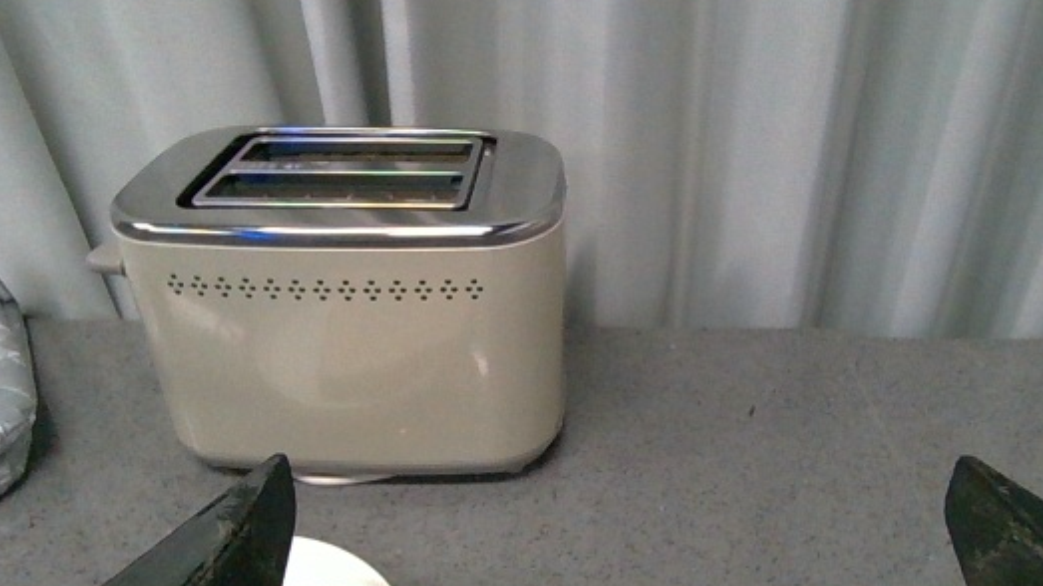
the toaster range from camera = 41 cm
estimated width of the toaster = 23 cm
